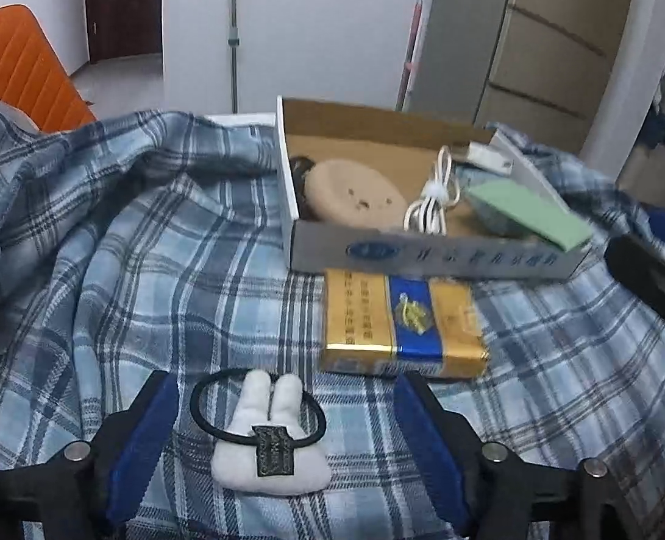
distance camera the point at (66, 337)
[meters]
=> Roughly 0.136 m.
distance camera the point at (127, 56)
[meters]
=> Roughly 2.904 m.
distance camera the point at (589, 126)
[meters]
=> Roughly 1.049 m.
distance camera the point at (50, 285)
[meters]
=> Roughly 0.148 m.
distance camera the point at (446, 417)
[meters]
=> Roughly 0.085 m.
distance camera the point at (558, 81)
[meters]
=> Roughly 0.904 m.
